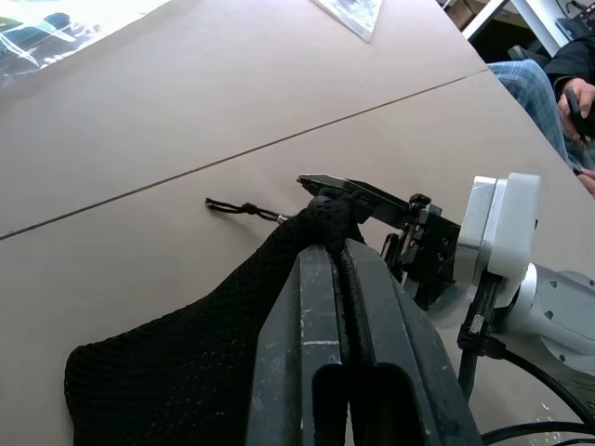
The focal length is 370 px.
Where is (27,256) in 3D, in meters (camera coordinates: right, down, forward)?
(-0.133, 0.017, 0.178)

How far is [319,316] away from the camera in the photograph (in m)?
0.07

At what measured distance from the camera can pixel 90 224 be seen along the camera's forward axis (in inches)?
7.72

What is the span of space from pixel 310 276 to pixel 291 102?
0.26m

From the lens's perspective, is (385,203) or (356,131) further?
(356,131)

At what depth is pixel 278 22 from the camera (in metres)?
0.35

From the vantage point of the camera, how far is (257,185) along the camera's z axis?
0.843 feet

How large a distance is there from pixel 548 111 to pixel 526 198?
0.65m

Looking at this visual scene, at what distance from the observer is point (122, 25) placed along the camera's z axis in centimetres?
26.1

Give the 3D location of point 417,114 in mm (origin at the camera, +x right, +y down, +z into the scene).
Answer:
(133, -121, 408)

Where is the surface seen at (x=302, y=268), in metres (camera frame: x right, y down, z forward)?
(0.001, 0.010, 0.078)

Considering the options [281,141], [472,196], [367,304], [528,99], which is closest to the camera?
[367,304]

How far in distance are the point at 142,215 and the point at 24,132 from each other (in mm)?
75

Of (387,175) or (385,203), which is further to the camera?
(387,175)

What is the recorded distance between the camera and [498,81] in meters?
0.58

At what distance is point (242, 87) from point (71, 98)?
0.12 meters

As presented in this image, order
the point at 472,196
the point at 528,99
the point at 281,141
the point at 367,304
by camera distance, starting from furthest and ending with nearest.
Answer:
the point at 528,99 > the point at 281,141 > the point at 472,196 > the point at 367,304

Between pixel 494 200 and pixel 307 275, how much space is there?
125 mm

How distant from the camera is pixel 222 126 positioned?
10.39 inches

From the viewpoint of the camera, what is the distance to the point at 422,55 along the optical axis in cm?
48.0

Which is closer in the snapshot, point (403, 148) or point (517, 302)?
point (517, 302)

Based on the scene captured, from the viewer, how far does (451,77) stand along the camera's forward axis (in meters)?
0.49

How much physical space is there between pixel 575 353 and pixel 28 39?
0.37m
